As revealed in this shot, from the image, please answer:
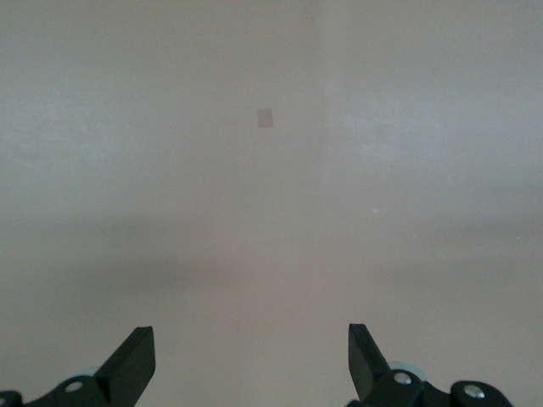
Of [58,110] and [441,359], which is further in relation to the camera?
[441,359]

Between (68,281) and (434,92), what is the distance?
2.293 ft

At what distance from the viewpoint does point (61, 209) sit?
21.45 inches

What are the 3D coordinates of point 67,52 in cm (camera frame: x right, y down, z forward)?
(-32.7, -24.6, 51.6)

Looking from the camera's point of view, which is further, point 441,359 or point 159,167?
point 441,359

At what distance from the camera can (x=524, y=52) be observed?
0.54 meters

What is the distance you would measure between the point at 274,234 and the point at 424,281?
0.28m

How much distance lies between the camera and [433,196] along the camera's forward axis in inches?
22.27

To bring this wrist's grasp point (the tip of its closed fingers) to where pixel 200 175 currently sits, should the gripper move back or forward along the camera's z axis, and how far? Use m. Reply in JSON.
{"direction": "forward", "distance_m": 0.383}

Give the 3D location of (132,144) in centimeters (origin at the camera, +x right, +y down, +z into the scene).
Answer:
(-23.2, -10.3, 53.7)

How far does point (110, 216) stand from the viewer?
55.0cm

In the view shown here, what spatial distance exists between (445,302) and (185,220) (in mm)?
486

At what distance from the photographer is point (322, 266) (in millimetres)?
574

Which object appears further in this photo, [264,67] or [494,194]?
[494,194]

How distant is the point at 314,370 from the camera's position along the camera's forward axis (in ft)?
1.96

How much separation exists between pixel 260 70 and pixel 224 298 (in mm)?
388

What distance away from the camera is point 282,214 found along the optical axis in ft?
1.84

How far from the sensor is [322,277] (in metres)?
0.58

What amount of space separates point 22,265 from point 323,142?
55.0 cm

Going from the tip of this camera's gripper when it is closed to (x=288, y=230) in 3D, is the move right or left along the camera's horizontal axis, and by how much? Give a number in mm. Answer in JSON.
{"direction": "right", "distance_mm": 34}

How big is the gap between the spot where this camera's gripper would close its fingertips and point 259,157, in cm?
41.0

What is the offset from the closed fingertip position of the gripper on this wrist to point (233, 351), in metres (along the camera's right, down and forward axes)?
(-0.062, 0.196, 0.423)

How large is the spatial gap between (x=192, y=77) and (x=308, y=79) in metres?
0.19

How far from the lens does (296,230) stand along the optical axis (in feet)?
1.85

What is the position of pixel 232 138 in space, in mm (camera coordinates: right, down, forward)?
(-68, -113, 542)
